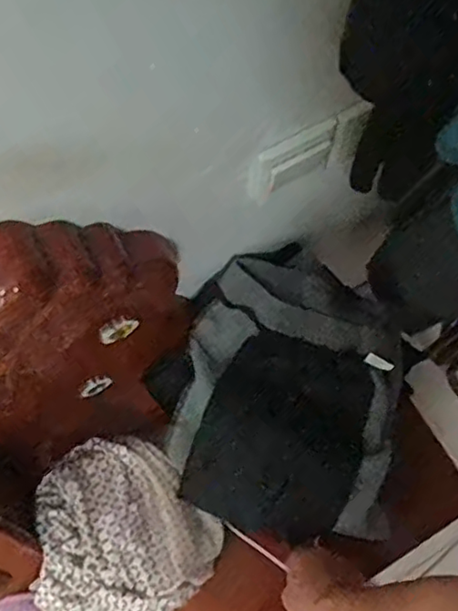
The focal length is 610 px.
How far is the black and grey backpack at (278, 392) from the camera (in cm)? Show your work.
Edge pixels: (295, 241), (295, 545)
Real size: about 36.9 cm
Apparent size = 545 - 241 = 304 px
Distance from the camera = focal length * real size / apparent size = 610 * 36.9 / 304 = 74.0 cm
